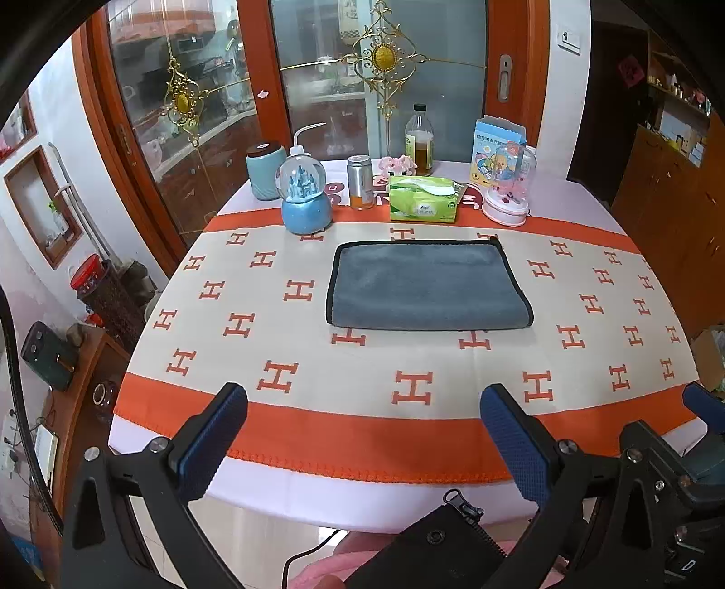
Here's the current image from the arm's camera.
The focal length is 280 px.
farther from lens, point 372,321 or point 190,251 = point 190,251
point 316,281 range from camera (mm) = 455
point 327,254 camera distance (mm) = 496
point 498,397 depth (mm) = 97
